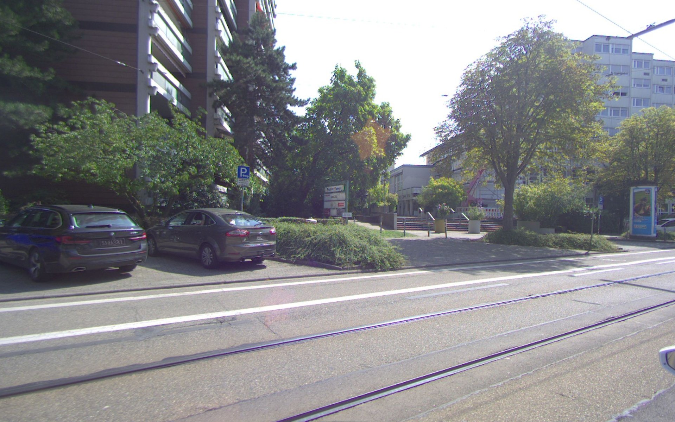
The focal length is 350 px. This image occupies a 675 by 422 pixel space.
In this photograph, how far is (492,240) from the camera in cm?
1766

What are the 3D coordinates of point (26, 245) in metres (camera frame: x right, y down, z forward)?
(-6.33, 0.67, 7.10)

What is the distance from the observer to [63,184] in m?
16.4

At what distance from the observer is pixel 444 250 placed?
44.5 ft

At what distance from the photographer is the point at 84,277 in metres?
7.09

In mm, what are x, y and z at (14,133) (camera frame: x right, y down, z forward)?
(-12885, -2960, 13952)

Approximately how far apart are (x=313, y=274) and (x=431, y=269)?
320 centimetres

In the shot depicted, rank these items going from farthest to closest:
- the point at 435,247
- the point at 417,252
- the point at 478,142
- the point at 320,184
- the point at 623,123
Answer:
the point at 623,123
the point at 320,184
the point at 478,142
the point at 435,247
the point at 417,252

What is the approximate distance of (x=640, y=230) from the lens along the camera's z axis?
25.6 meters

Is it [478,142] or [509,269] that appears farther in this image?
[478,142]

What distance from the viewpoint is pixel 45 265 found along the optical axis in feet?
21.9

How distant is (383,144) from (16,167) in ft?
70.9

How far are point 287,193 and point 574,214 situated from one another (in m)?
24.9

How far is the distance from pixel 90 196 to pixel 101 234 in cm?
1189

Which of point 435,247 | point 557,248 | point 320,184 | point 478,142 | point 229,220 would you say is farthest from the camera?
point 320,184

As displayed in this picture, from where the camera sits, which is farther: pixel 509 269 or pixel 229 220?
pixel 509 269

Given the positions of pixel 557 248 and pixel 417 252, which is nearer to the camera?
pixel 417 252

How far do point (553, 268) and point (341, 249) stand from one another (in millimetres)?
6202

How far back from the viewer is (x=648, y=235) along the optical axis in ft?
83.8

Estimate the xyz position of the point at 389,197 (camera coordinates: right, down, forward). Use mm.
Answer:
(5529, -1373, 36911)

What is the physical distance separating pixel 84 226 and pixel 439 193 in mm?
33194

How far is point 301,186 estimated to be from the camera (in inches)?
1065

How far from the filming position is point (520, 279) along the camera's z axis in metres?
8.02
